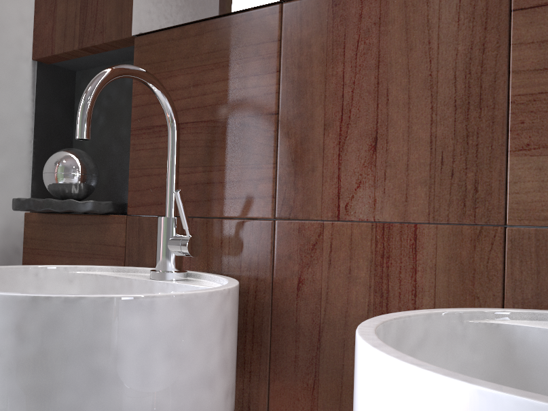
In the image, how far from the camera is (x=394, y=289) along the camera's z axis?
76 centimetres

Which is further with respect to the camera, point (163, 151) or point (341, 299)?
point (163, 151)

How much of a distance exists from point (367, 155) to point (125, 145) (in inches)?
24.2

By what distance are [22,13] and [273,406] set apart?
0.93 meters

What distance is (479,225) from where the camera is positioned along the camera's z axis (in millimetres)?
719

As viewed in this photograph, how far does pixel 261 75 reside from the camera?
0.90 metres

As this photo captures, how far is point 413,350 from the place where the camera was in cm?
56

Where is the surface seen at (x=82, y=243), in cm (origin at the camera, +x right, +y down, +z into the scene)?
(-36, 7, 112)

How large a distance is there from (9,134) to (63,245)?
0.26 m

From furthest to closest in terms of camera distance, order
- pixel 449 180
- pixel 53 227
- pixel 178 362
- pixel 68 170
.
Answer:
pixel 53 227
pixel 68 170
pixel 449 180
pixel 178 362

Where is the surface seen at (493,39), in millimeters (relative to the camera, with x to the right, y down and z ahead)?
(253, -193, 710)

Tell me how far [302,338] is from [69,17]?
79cm

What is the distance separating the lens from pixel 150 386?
62 centimetres

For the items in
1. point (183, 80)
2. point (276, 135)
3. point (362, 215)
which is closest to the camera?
point (362, 215)

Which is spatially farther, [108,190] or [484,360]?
[108,190]

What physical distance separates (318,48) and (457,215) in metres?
0.30

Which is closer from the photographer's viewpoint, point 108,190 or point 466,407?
point 466,407

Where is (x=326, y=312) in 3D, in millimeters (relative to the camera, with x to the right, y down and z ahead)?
(71, 144, 815)

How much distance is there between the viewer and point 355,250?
31.3 inches

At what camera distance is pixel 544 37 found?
0.68 metres

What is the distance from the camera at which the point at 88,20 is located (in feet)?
3.73

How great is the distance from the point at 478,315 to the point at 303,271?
28cm

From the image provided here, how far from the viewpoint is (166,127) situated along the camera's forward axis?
100 cm
